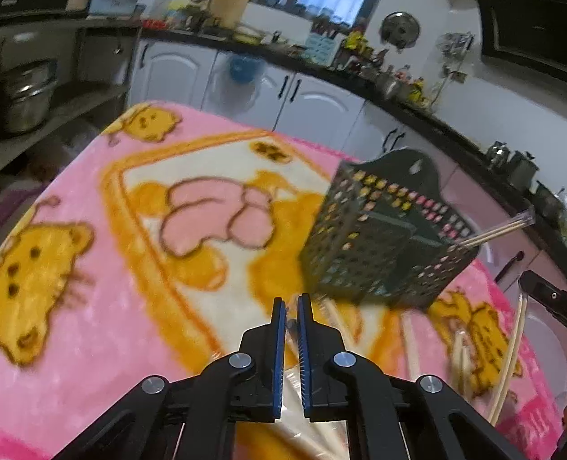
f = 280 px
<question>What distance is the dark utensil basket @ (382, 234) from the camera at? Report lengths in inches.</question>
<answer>Approximately 8.9 inches.</answer>
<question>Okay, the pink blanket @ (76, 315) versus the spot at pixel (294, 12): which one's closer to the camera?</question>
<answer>The pink blanket @ (76, 315), it seems.</answer>
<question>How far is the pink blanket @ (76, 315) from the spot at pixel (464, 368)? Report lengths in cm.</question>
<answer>It's about 39.8 centimeters.</answer>
